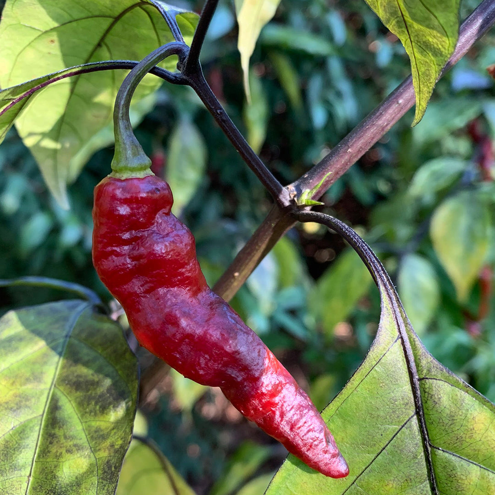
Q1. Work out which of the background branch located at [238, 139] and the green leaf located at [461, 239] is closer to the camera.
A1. The background branch is nearer the lens.

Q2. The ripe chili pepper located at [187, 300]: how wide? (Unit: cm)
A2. It measures about 1.7cm.

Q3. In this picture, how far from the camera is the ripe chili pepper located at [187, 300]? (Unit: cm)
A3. Roughly 14.2cm.

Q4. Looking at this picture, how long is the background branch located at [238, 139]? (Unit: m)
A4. 0.035m end to end.

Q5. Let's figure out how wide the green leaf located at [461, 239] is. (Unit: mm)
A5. Just about 28mm.

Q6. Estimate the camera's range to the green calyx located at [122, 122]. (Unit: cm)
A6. I'd estimate 14.0cm.

